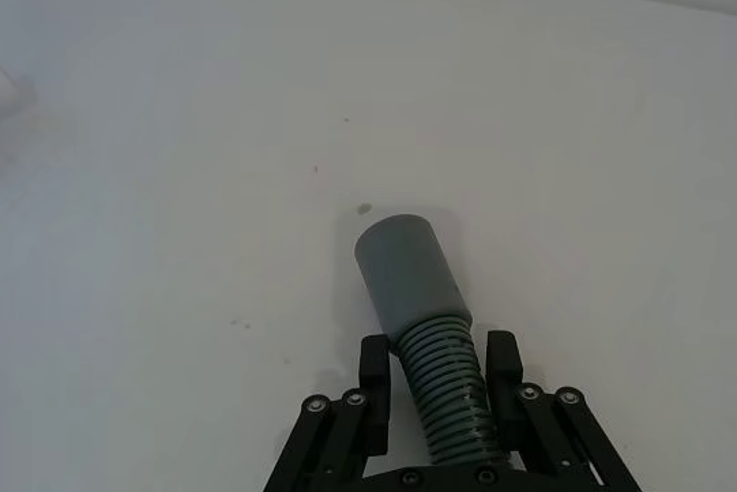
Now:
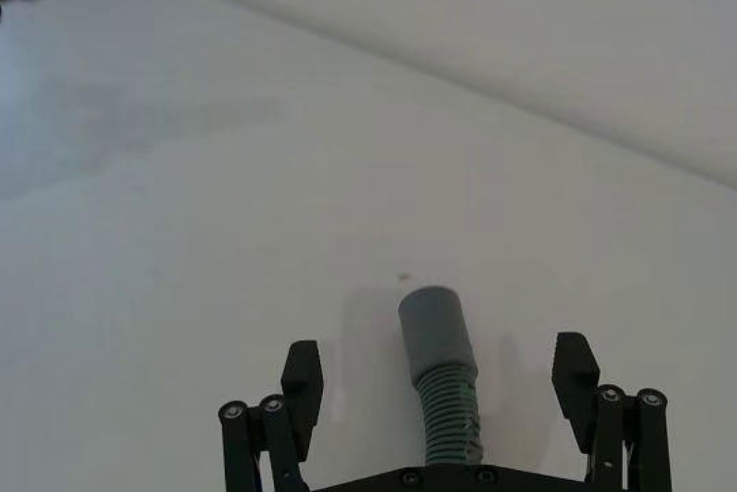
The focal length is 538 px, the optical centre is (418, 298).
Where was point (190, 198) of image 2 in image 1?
[56, 121]
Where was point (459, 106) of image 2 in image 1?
out of view
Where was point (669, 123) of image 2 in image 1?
out of view
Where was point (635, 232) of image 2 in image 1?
[657, 64]
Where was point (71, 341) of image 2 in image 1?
out of view
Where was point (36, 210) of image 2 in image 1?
out of view
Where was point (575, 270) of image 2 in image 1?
[586, 128]
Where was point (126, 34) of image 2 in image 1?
out of view
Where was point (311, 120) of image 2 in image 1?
out of view
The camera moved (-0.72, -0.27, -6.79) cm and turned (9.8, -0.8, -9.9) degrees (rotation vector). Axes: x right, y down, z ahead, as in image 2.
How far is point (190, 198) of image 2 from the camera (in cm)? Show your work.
Match in image 1: (56, 121)
Lens distortion: small
Without the rotation = (56, 121) rotated by (-9.8, 0.8, 9.9) degrees = (110, 164)
Shift in x = 110 - 190 = -80 px
Pixels from centre = 110 - 418 = -308 px
Depth = (focal length · move right - pixels from centre · move ahead) / shift = (538 · (-0.72) - (-308) · (-6.79)) / (-80) = (-387.36 - 2091.32) / (-80) = -2478.68 / (-80) = 31.0 cm
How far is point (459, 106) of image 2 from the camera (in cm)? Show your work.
Match in image 1: out of view, so can't triangulate
Depth by eye ≈ 36.9 cm
